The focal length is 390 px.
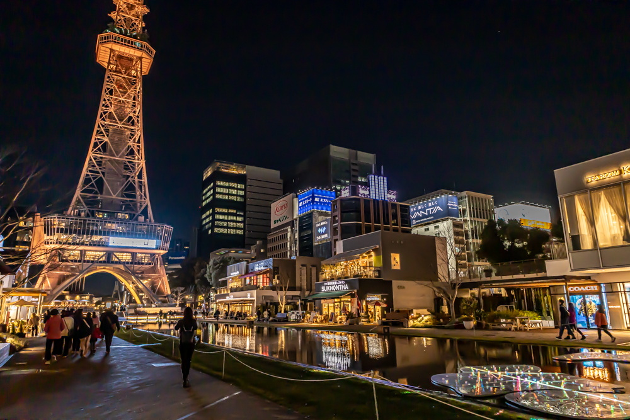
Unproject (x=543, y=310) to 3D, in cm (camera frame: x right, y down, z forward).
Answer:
(1503, 663, 2577)

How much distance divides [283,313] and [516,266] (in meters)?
24.3

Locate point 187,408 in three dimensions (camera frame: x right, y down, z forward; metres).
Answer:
(-2.12, 3.30, 6.50)

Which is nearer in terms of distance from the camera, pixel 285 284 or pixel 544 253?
pixel 544 253

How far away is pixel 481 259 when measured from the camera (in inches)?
1935

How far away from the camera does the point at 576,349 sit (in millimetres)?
13445

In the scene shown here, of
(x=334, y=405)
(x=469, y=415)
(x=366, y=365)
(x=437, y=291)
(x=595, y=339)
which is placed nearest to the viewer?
(x=469, y=415)

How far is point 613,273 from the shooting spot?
68.0ft

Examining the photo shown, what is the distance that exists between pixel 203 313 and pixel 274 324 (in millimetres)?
31437

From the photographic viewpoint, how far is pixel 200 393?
7.55 meters

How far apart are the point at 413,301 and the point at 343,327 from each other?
13480mm

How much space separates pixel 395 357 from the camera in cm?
1254

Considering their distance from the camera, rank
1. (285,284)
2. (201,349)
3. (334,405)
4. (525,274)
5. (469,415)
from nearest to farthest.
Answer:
(469,415)
(334,405)
(201,349)
(525,274)
(285,284)

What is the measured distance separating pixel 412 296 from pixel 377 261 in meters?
4.96

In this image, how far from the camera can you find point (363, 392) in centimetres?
639

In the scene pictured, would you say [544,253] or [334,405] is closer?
[334,405]

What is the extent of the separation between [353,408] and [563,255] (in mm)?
23750

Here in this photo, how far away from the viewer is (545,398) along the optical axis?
6328mm

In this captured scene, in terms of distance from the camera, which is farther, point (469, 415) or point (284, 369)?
point (284, 369)

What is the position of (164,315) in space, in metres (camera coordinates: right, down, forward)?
(-23.13, 16.23, 60.03)

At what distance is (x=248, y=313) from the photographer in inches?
2213

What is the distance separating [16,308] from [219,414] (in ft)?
120

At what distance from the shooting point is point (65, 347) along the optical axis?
13938mm
